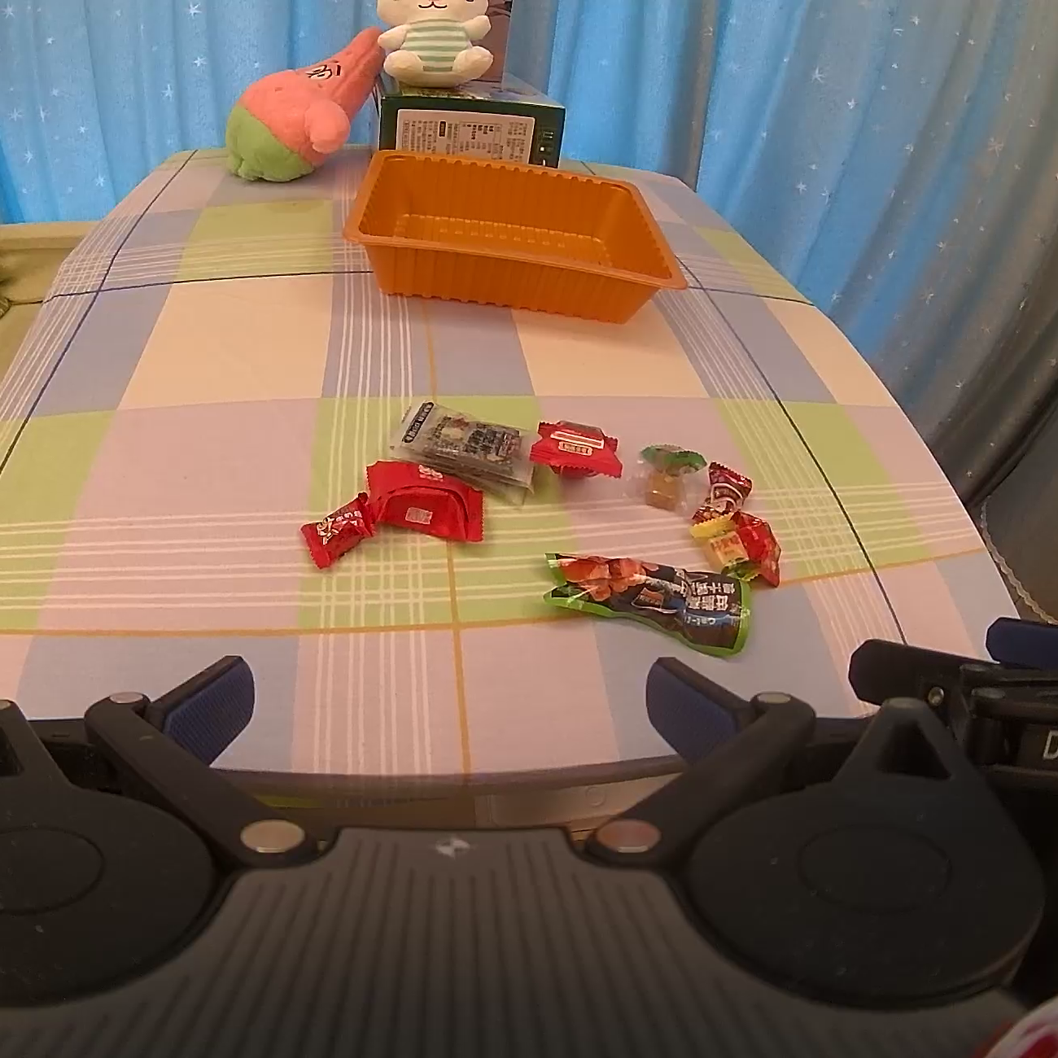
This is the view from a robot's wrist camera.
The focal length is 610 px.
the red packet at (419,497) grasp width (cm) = 3.4
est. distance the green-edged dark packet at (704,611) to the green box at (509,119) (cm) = 55.4
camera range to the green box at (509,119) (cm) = 56.1
